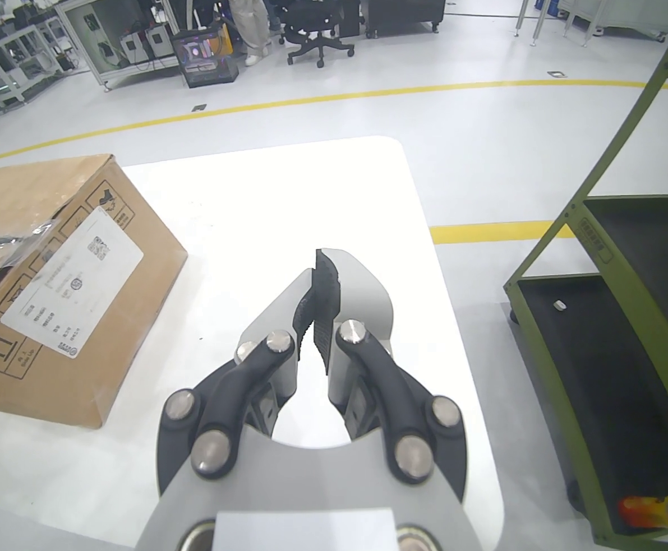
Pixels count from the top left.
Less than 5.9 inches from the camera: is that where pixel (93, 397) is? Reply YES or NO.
NO
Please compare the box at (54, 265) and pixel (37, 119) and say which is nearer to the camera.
the box at (54, 265)
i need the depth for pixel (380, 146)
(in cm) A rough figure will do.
roughly 48 centimeters
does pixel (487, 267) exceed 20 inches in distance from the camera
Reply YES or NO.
YES
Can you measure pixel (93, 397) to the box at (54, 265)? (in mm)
roughly 140 millimeters
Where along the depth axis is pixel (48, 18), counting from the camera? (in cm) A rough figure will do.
roughly 287 centimeters
